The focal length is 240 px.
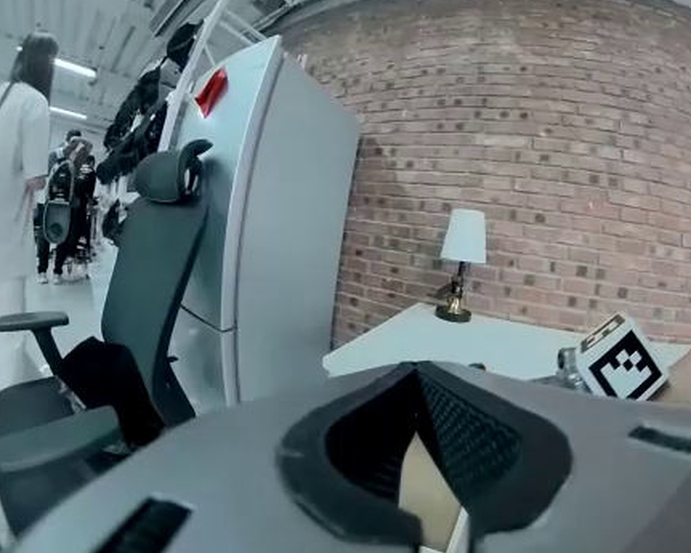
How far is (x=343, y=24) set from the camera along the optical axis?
1093mm

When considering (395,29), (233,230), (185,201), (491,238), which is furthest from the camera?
(395,29)

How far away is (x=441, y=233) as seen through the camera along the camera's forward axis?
905 mm

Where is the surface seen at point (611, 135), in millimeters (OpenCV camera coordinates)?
(982, -525, 466)

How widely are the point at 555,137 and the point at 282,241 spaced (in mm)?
1088

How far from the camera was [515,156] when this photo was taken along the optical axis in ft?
2.305

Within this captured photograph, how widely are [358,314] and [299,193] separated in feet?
2.025

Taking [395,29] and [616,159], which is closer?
[616,159]

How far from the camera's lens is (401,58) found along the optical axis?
2.996 ft

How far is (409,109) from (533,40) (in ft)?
2.256

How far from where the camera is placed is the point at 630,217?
47.9 centimetres

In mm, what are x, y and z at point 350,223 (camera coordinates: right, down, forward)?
(18, -249, 1137)

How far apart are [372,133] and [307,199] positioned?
1.687 feet

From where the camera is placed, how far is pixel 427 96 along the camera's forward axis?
2.849ft

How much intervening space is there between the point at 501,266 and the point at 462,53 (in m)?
1.009

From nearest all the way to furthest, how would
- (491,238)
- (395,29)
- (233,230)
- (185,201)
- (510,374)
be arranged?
(510,374), (185,201), (233,230), (491,238), (395,29)

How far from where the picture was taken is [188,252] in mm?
484

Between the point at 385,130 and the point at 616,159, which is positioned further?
the point at 385,130

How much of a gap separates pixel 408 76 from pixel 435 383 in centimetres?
131.4

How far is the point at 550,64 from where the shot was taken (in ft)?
1.776

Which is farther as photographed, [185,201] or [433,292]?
[433,292]

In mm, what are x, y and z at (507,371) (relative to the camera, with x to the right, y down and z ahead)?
(361, 235, 470)

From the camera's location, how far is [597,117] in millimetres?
485
